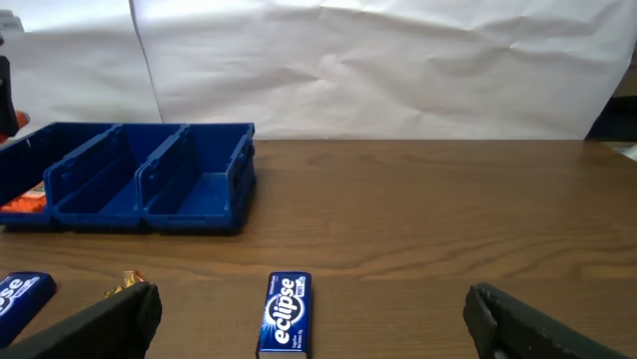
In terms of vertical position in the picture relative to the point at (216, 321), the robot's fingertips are further up.
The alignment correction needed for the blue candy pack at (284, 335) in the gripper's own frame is 2.6 cm left and 14.2 cm down.
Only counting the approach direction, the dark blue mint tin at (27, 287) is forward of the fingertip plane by 12.8 cm.
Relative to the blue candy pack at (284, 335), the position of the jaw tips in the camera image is higher.
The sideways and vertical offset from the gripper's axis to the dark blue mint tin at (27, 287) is 25.6 cm left and 14.1 cm down.
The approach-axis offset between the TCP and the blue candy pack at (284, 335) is 8.6 cm.
